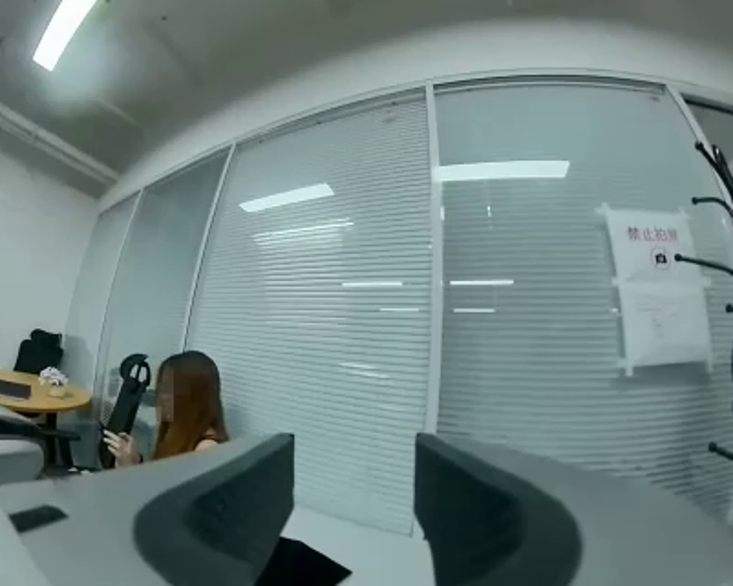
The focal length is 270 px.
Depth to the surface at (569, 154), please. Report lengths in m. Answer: 0.72m
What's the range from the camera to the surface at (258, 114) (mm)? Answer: 1282mm
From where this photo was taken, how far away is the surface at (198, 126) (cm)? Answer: 152cm
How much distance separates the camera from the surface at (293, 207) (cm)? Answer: 103cm
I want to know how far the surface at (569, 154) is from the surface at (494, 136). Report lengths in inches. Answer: 10in
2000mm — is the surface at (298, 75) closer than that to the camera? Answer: yes
